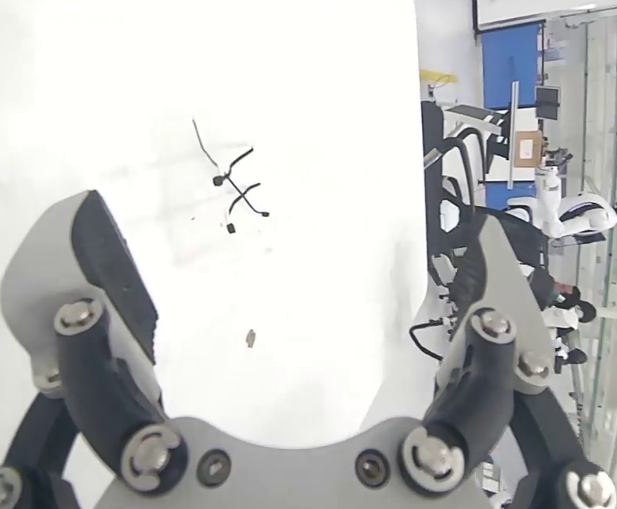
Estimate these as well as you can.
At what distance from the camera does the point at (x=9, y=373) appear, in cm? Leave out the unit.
14.7

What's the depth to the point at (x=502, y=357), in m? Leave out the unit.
0.082

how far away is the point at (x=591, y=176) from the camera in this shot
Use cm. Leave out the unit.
500.3

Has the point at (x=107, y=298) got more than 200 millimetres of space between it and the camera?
no

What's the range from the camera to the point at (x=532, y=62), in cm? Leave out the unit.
451.8

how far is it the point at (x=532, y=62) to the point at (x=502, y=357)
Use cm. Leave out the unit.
579.7

